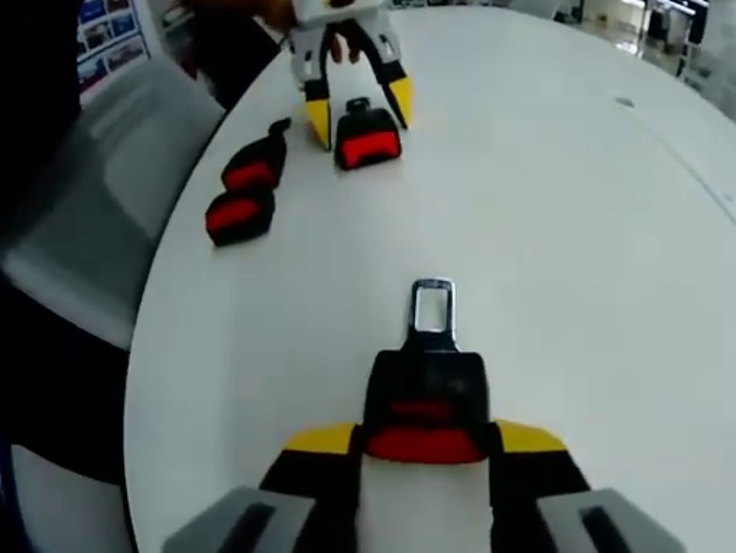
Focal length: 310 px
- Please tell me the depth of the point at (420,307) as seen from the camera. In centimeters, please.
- Approximately 15.8 cm
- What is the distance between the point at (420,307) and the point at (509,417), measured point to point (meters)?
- Approximately 0.072 m
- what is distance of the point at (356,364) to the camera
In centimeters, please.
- Approximately 14.9 cm
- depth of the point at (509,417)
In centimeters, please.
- Approximately 11.6 cm
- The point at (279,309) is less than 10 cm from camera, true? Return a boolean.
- False
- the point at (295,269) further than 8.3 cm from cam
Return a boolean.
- True
